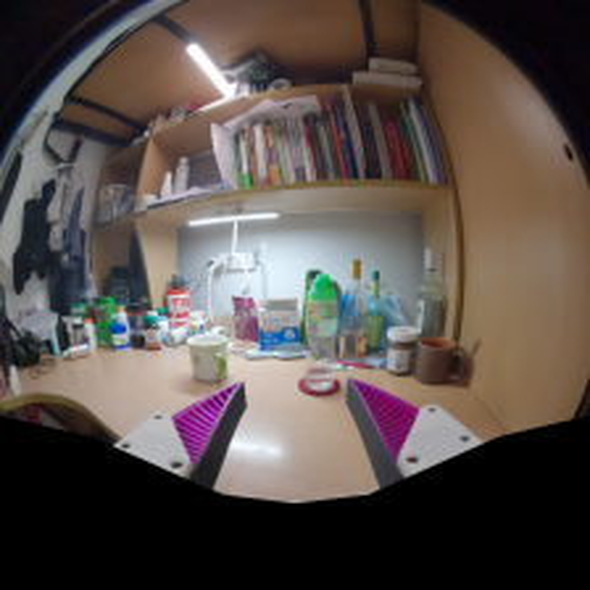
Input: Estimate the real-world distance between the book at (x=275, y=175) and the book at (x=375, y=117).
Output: Approximately 334 mm.
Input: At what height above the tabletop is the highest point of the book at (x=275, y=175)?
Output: Approximately 686 mm.
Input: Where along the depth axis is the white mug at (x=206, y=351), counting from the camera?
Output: Approximately 454 mm.
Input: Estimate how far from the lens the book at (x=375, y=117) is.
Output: Approximately 459 mm.
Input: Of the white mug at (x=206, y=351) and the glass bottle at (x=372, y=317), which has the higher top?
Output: The glass bottle.
